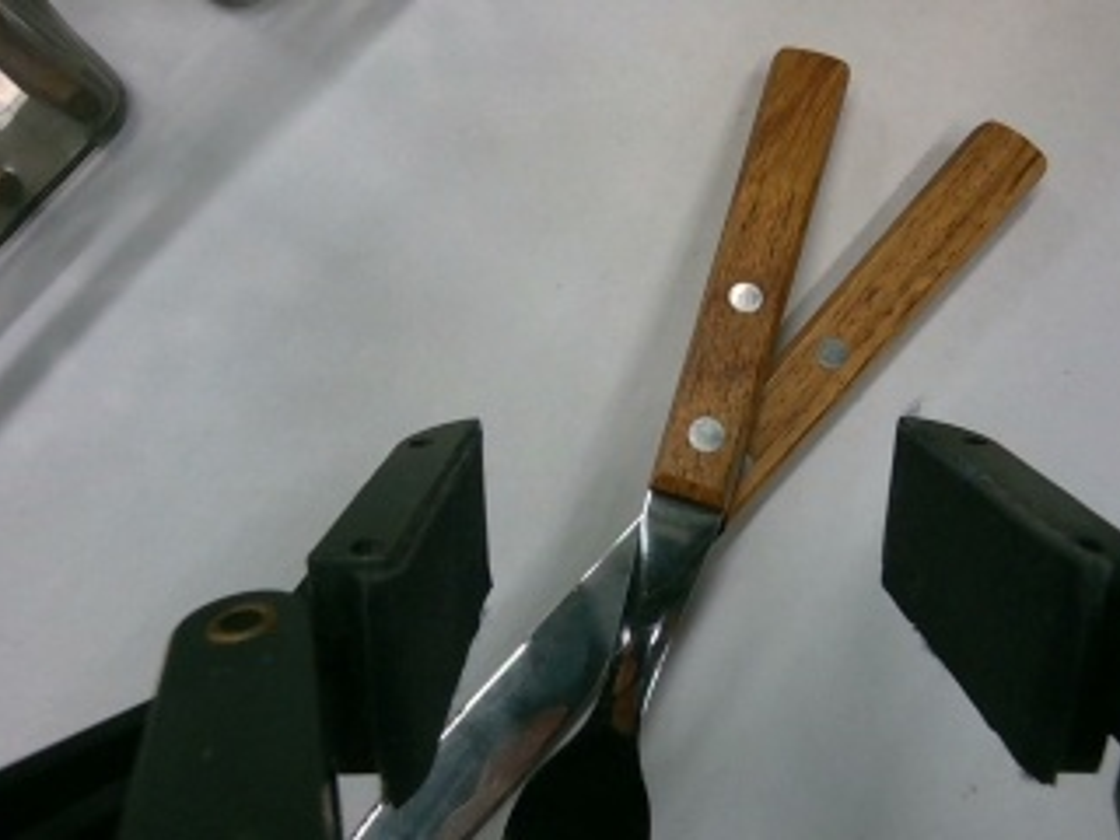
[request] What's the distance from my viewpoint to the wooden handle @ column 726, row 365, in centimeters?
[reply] 13 centimeters
